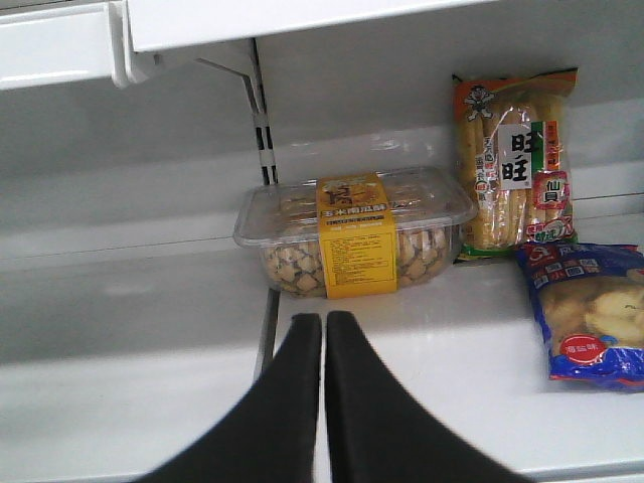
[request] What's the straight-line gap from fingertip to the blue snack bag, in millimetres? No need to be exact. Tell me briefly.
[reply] The blue snack bag sits 387 mm from the gripper's fingertips.
